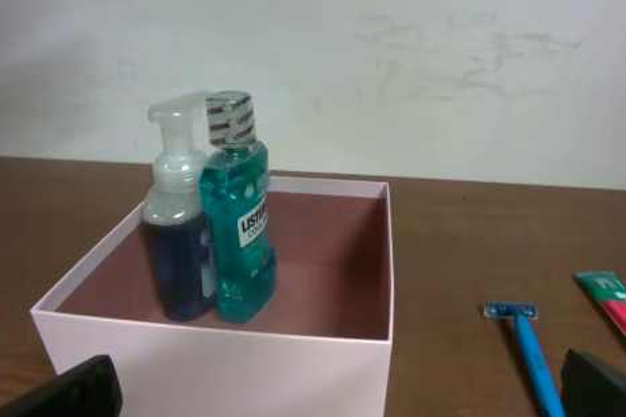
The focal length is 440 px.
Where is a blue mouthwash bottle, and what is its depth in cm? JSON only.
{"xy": [235, 177], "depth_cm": 30.1}
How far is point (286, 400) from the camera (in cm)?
23.9
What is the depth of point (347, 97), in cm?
58.3
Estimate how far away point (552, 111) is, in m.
0.564
